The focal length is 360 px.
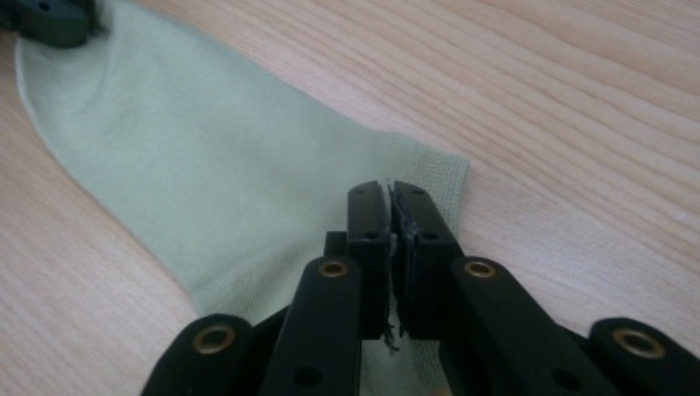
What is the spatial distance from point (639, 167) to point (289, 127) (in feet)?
0.39

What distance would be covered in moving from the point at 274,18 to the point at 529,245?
13.1 cm

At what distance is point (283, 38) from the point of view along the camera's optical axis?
0.14 meters

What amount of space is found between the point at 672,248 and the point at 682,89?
2.52 inches

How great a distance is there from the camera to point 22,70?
0.452 ft

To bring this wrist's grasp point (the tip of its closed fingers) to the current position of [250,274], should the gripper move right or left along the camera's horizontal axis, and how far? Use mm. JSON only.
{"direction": "left", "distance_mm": 34}

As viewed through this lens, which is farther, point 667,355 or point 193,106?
point 193,106

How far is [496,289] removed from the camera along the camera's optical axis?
6.5 cm

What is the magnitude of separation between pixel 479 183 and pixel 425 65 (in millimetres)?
52

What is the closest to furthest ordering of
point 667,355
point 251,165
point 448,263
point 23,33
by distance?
point 667,355, point 448,263, point 251,165, point 23,33

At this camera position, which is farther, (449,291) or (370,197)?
(370,197)

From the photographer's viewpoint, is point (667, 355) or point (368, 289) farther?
point (368, 289)

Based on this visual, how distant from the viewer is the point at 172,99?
0.12 meters

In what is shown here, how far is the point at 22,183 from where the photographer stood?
0.12m

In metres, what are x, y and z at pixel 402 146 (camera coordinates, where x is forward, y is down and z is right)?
(0.110, -0.016, 0.016)

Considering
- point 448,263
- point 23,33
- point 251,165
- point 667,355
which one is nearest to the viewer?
point 667,355

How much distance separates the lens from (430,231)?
0.08m

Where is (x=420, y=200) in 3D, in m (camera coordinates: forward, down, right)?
(0.090, 0.001, 0.018)

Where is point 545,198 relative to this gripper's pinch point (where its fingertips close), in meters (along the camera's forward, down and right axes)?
(0.005, -0.006, 0.055)

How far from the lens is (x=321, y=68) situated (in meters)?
0.14

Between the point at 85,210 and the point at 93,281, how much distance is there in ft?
0.08

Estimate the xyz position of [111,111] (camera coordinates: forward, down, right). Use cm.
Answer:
(11.5, -2.8, -7.7)

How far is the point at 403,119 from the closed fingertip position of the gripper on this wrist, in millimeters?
40

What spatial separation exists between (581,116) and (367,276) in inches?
4.18

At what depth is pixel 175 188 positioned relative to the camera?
0.329 feet

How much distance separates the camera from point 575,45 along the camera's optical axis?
14.1 centimetres

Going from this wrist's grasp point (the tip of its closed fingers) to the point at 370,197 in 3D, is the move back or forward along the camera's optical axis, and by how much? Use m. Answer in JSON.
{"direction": "back", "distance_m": 0.020}
